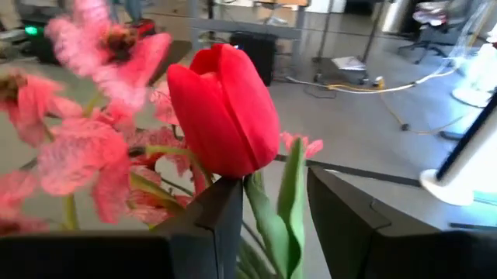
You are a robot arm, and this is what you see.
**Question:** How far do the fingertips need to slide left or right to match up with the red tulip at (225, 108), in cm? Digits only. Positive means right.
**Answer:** -1.9

